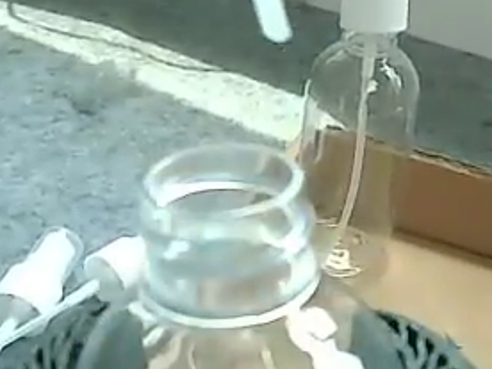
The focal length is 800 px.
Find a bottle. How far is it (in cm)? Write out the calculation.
Position in the image: (360, 93)
Opposite edges: (308, 80), (418, 97)
Size in the image = √((418 − 308)² + (97 − 80)²) = 111 px
Real size ≈ 4.0 cm
Depth = focal length × real size / size in the image = 800 × 4.0 / 111 = 28.8 cm
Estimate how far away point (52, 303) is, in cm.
29.1
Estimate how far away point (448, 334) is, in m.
0.306
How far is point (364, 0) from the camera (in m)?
0.263
